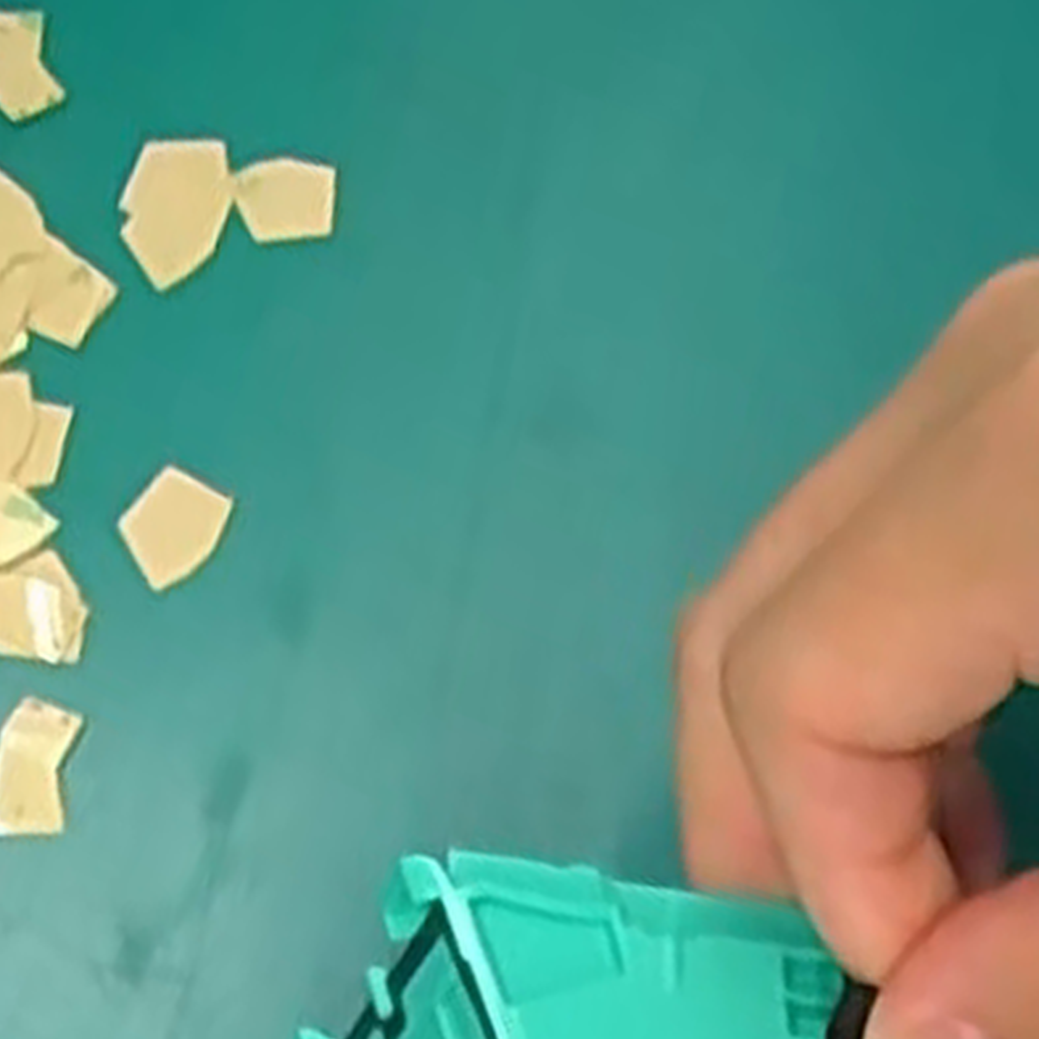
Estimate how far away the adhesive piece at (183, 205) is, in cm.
32.5
